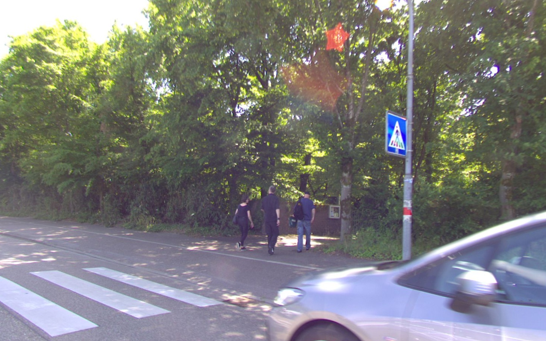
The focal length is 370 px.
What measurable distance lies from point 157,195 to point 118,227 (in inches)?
93.2

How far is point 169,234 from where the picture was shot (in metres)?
15.1

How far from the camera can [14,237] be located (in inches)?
554

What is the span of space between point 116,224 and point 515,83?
670 inches

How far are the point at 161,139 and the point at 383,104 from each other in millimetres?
9510

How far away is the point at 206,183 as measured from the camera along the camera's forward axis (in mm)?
17972

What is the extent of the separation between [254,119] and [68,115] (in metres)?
12.3

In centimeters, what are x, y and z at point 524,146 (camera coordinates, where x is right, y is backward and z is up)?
(565, -860, 51)

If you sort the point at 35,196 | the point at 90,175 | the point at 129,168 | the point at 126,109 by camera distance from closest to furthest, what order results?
1. the point at 129,168
2. the point at 126,109
3. the point at 90,175
4. the point at 35,196

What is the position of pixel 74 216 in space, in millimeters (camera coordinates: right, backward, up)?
(-11639, -21576, -2613)

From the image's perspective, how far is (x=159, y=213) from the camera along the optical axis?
18.6 meters

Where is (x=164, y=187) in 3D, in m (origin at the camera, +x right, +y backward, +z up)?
(-5.39, -18.37, -0.80)

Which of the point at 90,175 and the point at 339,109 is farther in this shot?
the point at 90,175

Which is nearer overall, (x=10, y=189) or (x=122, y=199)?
(x=122, y=199)

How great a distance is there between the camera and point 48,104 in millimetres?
21347

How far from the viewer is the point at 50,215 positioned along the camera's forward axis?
2475 cm

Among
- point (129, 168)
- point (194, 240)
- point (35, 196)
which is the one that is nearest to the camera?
point (194, 240)

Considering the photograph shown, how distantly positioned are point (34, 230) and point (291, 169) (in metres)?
12.5

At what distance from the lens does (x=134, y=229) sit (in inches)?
659

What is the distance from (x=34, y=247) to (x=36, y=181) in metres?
14.1

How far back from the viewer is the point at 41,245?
1227 centimetres

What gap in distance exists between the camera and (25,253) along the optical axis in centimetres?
1008

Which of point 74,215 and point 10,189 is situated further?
point 10,189
